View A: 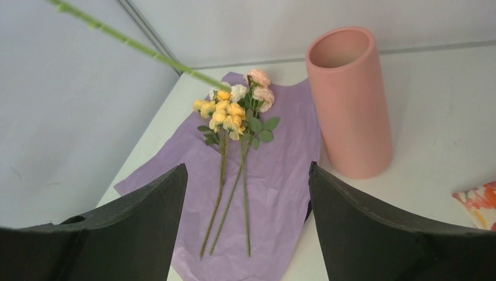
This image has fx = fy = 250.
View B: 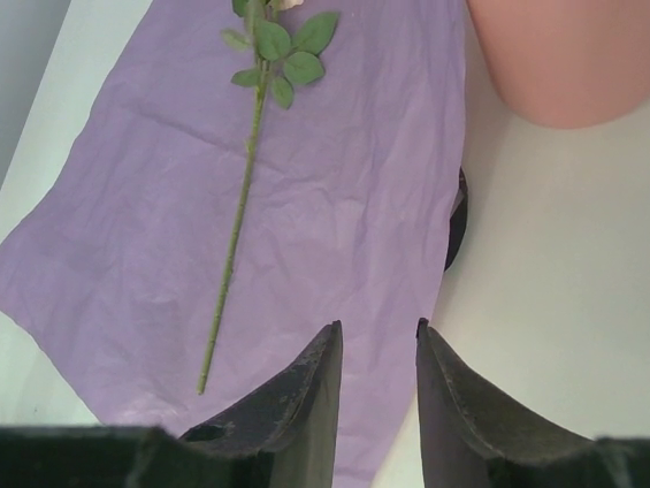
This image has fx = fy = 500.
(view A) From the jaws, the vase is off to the right as seen in the photo.
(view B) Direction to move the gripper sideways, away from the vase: left.
